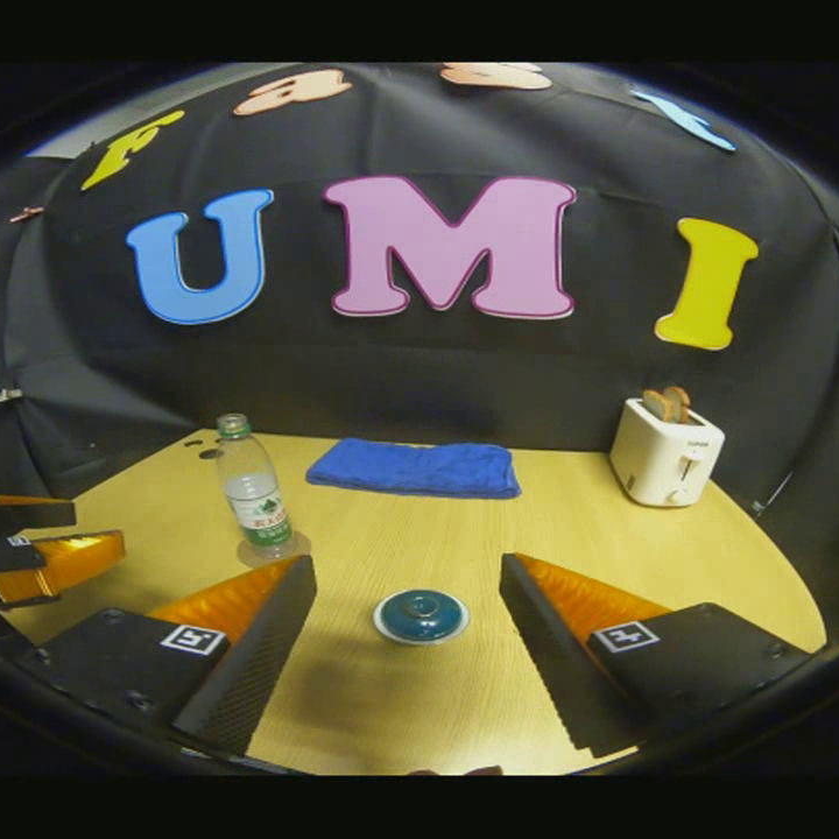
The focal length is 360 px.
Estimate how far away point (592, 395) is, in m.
0.574
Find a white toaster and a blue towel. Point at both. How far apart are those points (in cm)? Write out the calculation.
White toaster: at (665, 452), depth ≈ 42.4 cm
Blue towel: at (464, 470), depth ≈ 60.9 cm
Gap in the image plane ≈ 29.9 cm
Depth gap = 60.9 - 42.4 = 18.5 cm
Distance = √(gap in the image plane² + depth gap²) = √(29.9² + 18.5²) = 35.2 cm
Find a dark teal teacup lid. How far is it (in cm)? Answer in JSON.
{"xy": [422, 615], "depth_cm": 29.9}
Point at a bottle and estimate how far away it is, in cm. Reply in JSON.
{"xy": [251, 485], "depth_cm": 32.4}
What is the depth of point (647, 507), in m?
0.481
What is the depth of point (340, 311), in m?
0.539
